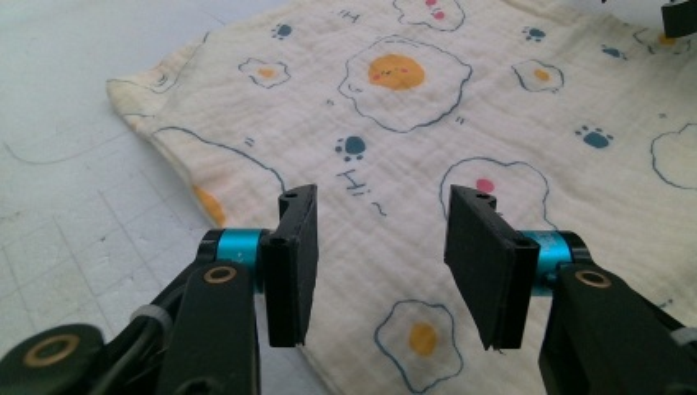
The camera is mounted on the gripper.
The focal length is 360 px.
- Pixel (587, 79) — depth?
A) 11.6 centimetres B) 6.5 centimetres C) 20.9 centimetres
- C) 20.9 centimetres
- Where along the depth axis is pixel (309, 229), counting from the camera?
A) 0.9 centimetres B) 1.9 centimetres C) 8.9 centimetres D) 4.2 centimetres
- C) 8.9 centimetres
- I want to know how far pixel (79, 32) is from the camera.
A) 13.1 centimetres B) 88.0 centimetres C) 46.7 centimetres D) 24.7 centimetres
- D) 24.7 centimetres
